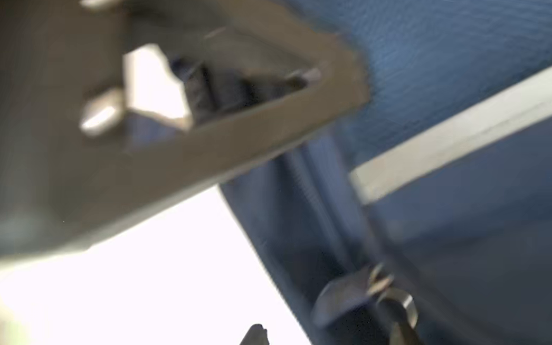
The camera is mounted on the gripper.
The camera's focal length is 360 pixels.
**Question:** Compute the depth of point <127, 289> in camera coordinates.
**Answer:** around 261 millimeters

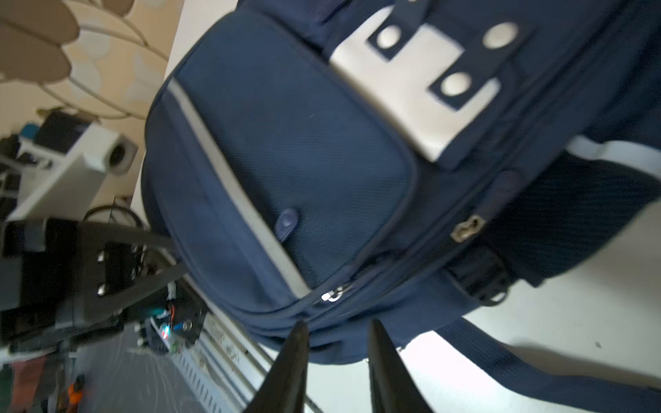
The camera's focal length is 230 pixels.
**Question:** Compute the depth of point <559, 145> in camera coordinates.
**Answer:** around 118 millimeters

